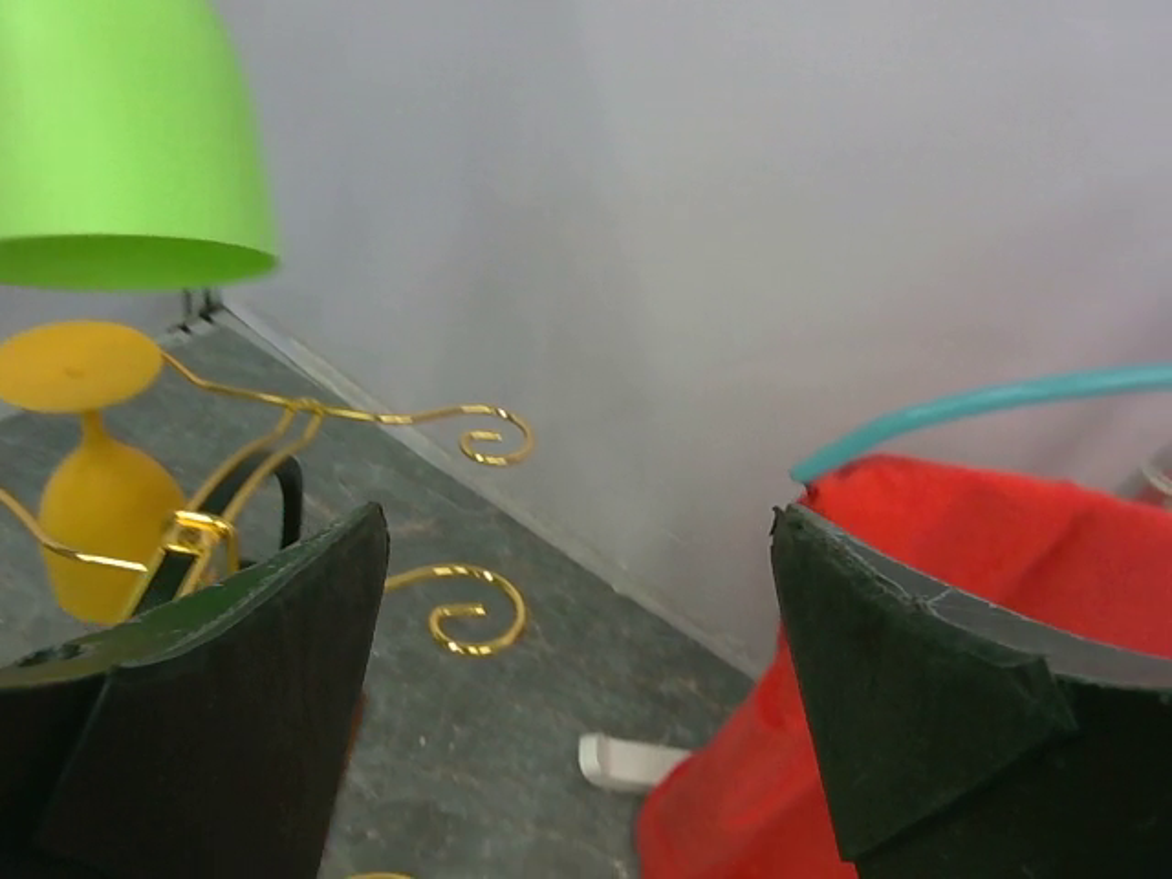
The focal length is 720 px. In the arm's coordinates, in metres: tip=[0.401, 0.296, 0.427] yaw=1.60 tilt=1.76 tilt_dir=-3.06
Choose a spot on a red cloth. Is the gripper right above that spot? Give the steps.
Red cloth: at (1064, 553)
Spot straight below the gripper: below the image
Offset right in the image ≈ 0.226 m
Offset up in the image ≈ 0.089 m
Image right, in the arm's axes = (cos(yaw), sin(yaw)) = (cos(1.60), sin(1.60)) = (-0.029, 1.000)
Image up, in the arm's axes = (-sin(yaw), cos(yaw)) = (-1.000, -0.029)
Move = offset right · image right + offset up · image up = 0.226 · (-0.029, 1.000) + 0.089 · (-1.000, -0.029) = (-0.096, 0.223) m
New position = tip + move = (0.401, 0.296) + (-0.096, 0.223) = (0.305, 0.519) m
Distance to move = √((-0.096)² + 0.223²) = 0.243 m
Lined up (within 0.02 m)? 0.243 ≥ 0.02, so no
